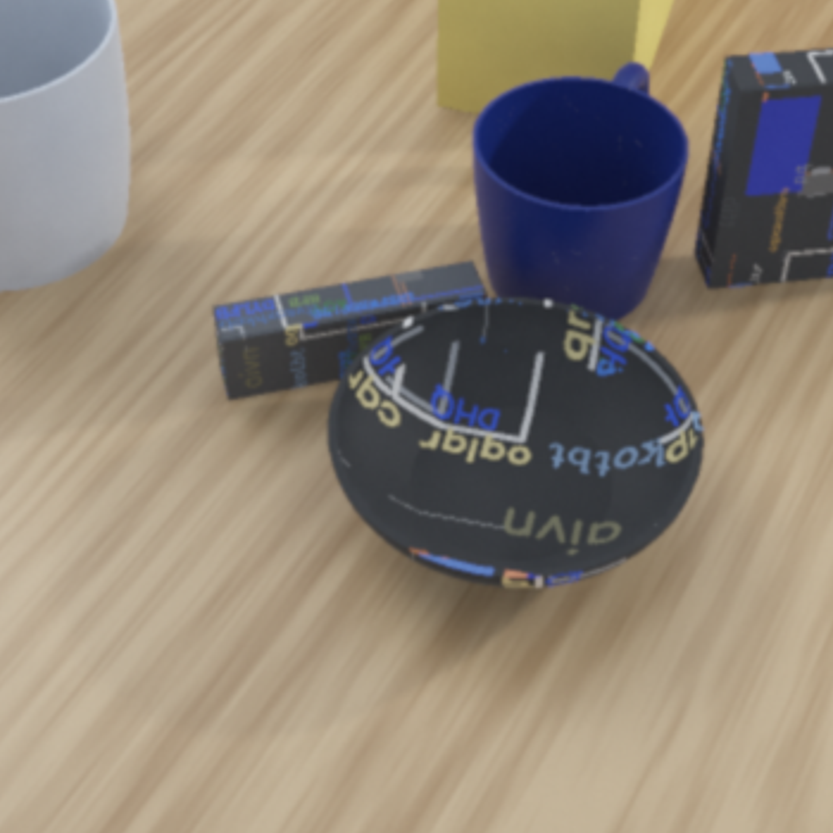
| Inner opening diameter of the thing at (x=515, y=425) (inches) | 4.4 |
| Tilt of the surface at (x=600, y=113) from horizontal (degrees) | 86 |
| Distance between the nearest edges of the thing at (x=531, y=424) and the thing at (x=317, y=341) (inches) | 0.2 |
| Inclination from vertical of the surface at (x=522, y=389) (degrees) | 57 |
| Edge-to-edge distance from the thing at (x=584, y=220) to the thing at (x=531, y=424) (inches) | 0.6 |
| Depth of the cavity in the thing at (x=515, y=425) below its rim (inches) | 1.0 |
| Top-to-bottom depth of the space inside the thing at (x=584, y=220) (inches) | 2.3 |
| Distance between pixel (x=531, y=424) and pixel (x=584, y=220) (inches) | 2.7 |
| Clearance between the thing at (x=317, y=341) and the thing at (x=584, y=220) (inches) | 0.4 |
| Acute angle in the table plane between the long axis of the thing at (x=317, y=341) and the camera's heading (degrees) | 75 |
